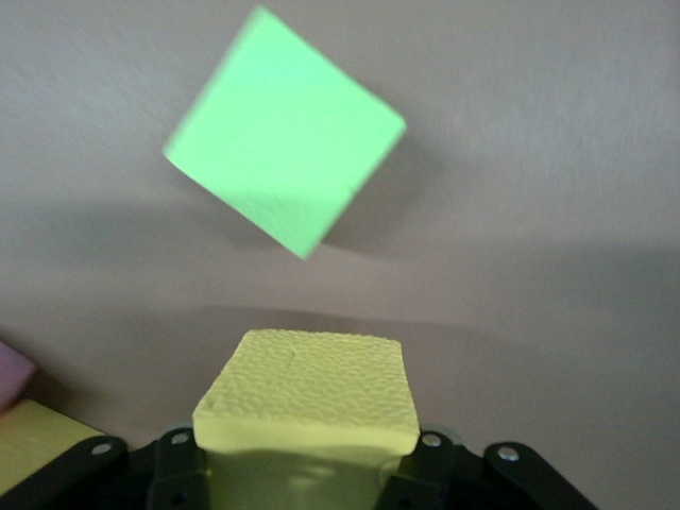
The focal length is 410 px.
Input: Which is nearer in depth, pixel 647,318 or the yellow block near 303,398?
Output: the yellow block near 303,398
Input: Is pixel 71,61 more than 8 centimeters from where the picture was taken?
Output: yes
